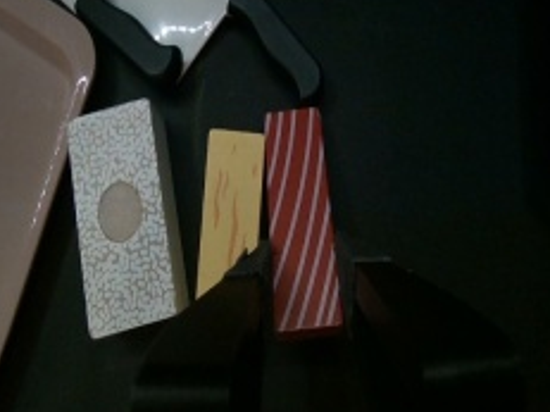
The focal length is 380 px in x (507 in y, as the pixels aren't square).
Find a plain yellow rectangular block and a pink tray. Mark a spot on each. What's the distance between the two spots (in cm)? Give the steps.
Plain yellow rectangular block: pixel (236, 160), depth ≈ 14.8 cm
Pink tray: pixel (36, 58), depth ≈ 16.3 cm
Offset across the image ≈ 9.7 cm
Depth offset = 16.3 − 14.8 = 1.5 cm
Straight-line distance = √(offset across the image² + depth offset²) = √(9.7² + 1.5²) = 9.8 cm
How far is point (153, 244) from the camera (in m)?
0.14
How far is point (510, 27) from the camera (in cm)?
16.4
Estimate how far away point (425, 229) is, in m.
0.16
